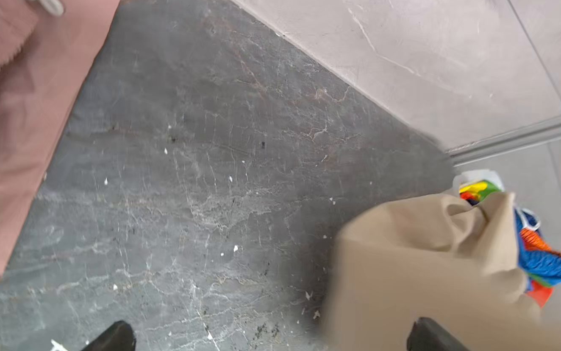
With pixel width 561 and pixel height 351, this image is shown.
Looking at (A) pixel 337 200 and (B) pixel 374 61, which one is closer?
(A) pixel 337 200

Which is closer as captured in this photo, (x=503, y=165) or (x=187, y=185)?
(x=187, y=185)

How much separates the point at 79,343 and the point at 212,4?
1.143 ft

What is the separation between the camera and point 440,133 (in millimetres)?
699

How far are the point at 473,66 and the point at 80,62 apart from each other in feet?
1.882

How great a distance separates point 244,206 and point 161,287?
11.2 centimetres

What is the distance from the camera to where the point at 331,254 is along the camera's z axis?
1.249 feet

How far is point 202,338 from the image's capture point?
251 mm

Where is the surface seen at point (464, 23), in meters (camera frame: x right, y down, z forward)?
(0.270, -0.207, 0.427)

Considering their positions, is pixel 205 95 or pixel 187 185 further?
pixel 205 95

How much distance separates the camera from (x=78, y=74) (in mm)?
235

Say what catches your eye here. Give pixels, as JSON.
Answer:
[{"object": "beige shorts", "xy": [417, 254]}]

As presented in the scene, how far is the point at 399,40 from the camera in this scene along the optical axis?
17.99 inches

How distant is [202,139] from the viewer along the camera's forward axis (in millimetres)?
298

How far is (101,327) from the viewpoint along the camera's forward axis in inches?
8.14

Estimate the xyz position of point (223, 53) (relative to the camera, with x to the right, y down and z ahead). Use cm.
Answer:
(-6.9, -13.7, 34.4)

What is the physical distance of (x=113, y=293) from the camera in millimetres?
217

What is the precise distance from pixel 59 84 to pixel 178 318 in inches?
8.04
